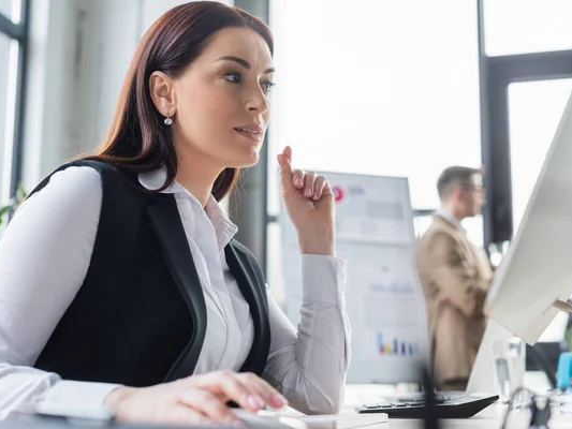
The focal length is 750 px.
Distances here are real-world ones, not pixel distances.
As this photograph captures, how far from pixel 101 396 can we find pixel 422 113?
378cm

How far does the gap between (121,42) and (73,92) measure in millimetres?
394

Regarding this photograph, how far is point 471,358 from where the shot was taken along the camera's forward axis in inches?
139

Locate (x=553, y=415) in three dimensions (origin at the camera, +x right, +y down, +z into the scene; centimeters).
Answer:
(37, 28, 102)

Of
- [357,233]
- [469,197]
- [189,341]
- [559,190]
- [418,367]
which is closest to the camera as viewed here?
[418,367]

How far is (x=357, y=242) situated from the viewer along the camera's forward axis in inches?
126

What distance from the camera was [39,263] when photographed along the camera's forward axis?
1057 millimetres

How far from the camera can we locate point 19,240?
107cm

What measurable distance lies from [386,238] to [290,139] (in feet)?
4.99

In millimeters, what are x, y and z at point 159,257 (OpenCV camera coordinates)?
(-207, 71, 1229)

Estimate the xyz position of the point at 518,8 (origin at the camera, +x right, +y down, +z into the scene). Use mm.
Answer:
(1432, -1270, 4571)

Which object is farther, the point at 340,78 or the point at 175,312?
the point at 340,78

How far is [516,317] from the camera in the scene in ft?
2.80

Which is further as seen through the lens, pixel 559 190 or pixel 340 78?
pixel 340 78

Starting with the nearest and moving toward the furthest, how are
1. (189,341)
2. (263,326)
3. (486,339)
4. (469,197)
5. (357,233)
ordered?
(189,341)
(263,326)
(486,339)
(357,233)
(469,197)

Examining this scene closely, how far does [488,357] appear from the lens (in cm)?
182

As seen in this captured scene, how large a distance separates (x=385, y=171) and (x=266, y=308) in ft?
9.78

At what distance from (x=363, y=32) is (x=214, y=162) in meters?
3.33

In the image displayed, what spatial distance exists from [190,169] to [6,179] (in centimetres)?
280

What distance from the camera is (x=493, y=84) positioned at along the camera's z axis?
4644 millimetres

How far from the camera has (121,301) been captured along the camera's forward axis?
1170 mm

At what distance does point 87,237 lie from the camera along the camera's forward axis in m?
1.15
